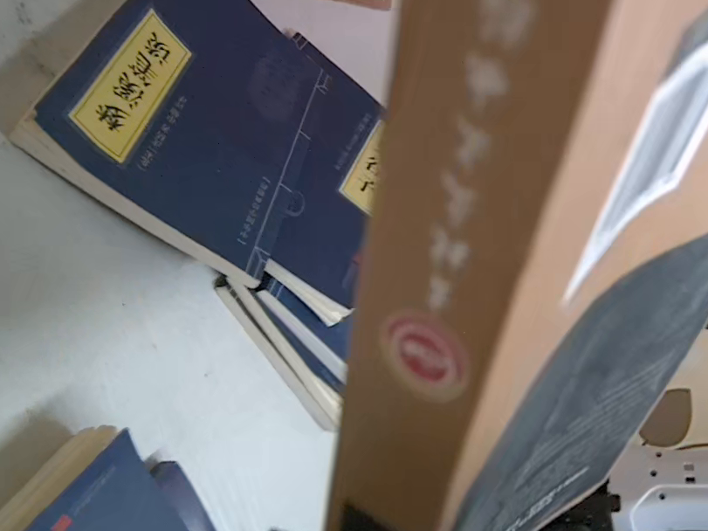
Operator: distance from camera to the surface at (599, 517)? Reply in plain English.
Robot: Looks like 0.466 m.
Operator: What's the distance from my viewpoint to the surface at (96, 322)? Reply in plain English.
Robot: The surface at (96, 322) sits about 0.314 m away.
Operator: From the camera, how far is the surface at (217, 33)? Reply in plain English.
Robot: About 0.389 m.
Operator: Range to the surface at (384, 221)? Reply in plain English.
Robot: Its depth is about 0.054 m.
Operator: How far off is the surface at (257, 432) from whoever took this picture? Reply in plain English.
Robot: Approximately 0.380 m.
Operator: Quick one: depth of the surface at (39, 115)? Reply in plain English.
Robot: About 0.285 m.
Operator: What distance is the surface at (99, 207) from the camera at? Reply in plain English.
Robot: It's about 0.324 m away.
